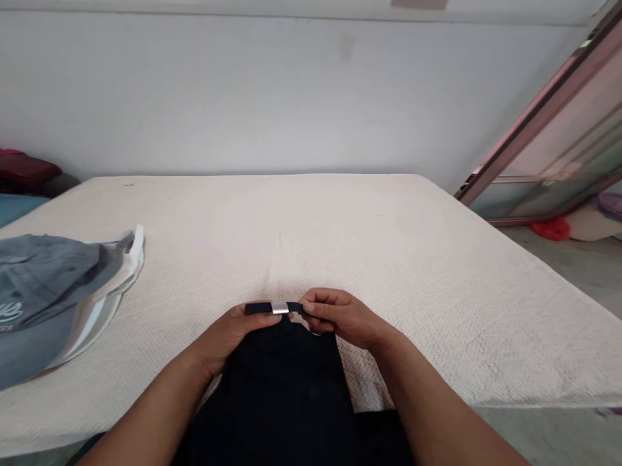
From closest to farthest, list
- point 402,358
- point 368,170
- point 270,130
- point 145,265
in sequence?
point 402,358 < point 145,265 < point 270,130 < point 368,170

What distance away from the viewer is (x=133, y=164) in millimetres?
707

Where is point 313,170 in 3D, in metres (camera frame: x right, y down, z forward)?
(0.009, -0.357, 0.873)

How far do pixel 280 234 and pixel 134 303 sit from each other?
333 millimetres

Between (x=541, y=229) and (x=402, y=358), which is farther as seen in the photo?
(x=541, y=229)

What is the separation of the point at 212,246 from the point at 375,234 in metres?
0.405

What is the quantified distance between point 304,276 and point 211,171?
67.1 cm

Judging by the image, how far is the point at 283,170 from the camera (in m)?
0.838

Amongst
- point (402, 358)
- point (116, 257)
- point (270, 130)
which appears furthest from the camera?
point (270, 130)

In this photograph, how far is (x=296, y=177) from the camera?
0.820 metres

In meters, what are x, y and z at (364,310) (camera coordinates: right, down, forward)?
(0.063, 0.125, 0.249)

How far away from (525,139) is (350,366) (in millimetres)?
1125

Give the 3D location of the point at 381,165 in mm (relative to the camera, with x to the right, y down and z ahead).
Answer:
(305, -391, 909)

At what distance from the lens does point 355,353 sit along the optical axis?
30.8 cm

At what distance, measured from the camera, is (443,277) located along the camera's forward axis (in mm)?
438

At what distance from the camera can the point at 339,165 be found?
876mm

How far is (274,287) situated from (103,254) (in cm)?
30.5

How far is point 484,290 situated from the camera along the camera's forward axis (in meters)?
0.420

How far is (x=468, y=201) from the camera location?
1069 mm

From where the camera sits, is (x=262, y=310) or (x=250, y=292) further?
(x=250, y=292)

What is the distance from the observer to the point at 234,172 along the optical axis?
793mm

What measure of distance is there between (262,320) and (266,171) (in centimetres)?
76.5

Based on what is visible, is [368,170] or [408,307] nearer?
[408,307]
